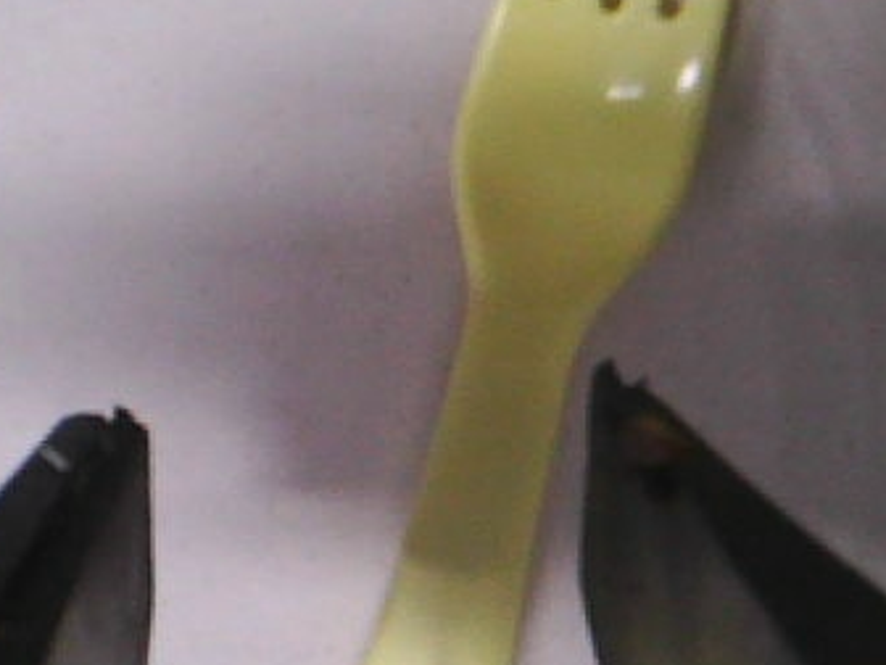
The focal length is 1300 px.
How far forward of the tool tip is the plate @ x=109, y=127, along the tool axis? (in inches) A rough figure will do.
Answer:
That'd be 2 inches.
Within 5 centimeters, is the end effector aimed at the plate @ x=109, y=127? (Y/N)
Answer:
Y.
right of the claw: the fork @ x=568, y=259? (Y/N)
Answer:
Y.
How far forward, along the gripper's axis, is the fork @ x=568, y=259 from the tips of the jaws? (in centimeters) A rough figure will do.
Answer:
Something like 3 centimeters.
